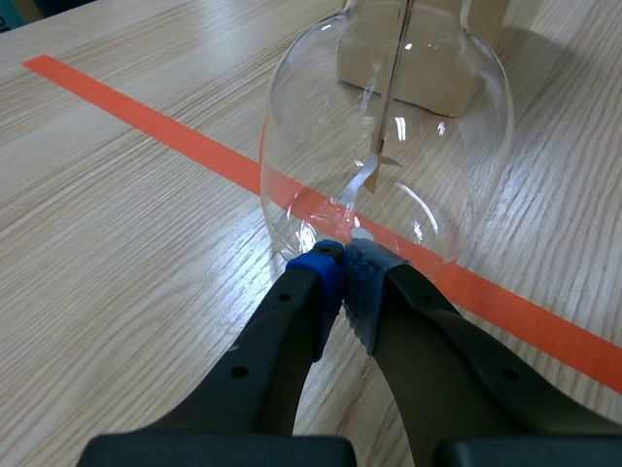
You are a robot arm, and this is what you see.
[request] What's the range from the camera to the point at (554, 40)?
a: 21.9 centimetres
b: 32.9 centimetres
[reply] b
[request] What's the range from the camera to the point at (120, 78)?
a: 8.5 centimetres
b: 15.3 centimetres
c: 27.3 centimetres
d: 48.9 centimetres
[reply] c
[request] What's the range from the camera to the point at (370, 311)?
a: 13.0 centimetres
b: 25.1 centimetres
[reply] a
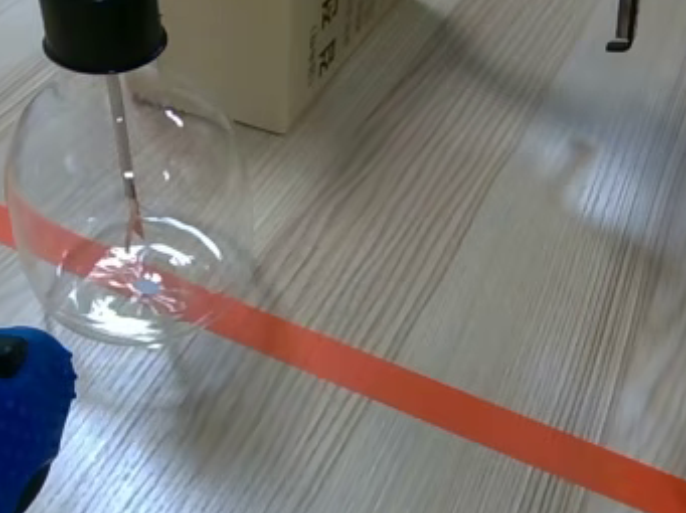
[request] What's the range from the camera to the point at (526, 385)?
a: 52.2 centimetres
b: 32.1 centimetres
[reply] b
[request] What's the range from the camera to the point at (117, 326)?
a: 31.4 centimetres
b: 114.5 centimetres
c: 59.9 centimetres
[reply] a
[request] What's the range from the camera to the point at (662, 97)?
a: 94.8 centimetres
b: 11.8 centimetres
c: 23.6 centimetres
d: 47.3 centimetres
[reply] d
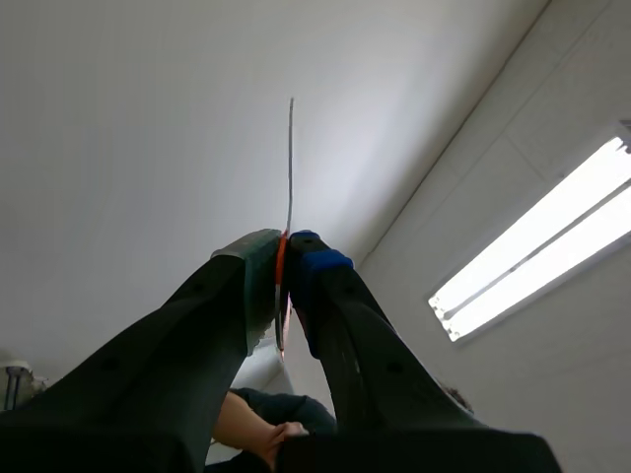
[request] What's the range from the camera to the point at (297, 370)?
a: 473.9 centimetres
b: 923.7 centimetres
c: 243.2 centimetres
d: 124.8 centimetres
[reply] c
[request] What's the range from the camera to the point at (507, 424)?
a: 585.4 centimetres
b: 175.7 centimetres
c: 320.7 centimetres
[reply] b
[request] What's the range from the camera to the point at (369, 215)?
a: 198.0 centimetres
b: 324.4 centimetres
[reply] a
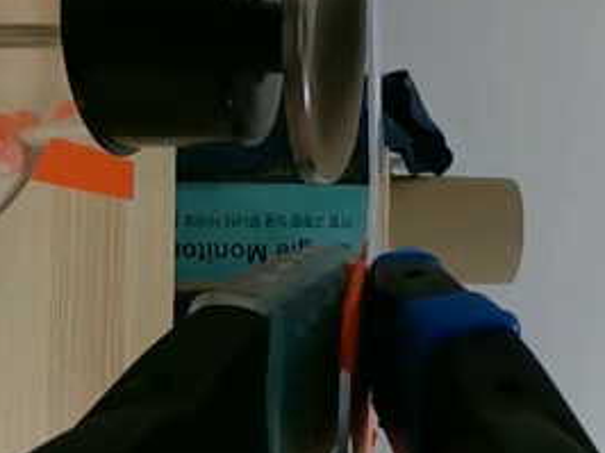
[request] What's the range from the camera to the point at (212, 333)?
a: 6.6 centimetres
b: 9.9 centimetres
c: 14.7 centimetres
[reply] b
[request] What's the range from the camera to the point at (205, 260)?
a: 33.7 centimetres
b: 19.0 centimetres
c: 59.6 centimetres
d: 10.8 centimetres
[reply] c
[request] What's the range from the camera to the point at (12, 381)?
a: 16.7 centimetres
b: 7.9 centimetres
c: 35.5 centimetres
d: 75.4 centimetres
[reply] c
